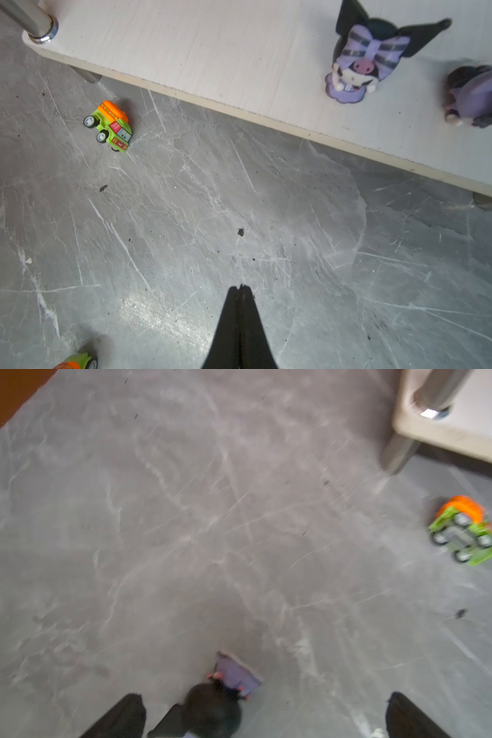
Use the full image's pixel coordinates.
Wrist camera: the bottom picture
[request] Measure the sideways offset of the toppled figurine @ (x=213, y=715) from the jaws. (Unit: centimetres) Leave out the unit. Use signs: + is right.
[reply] -2.8
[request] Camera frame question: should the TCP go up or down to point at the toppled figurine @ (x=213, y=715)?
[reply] down
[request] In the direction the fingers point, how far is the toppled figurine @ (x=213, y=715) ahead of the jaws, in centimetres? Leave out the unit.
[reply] 3.7
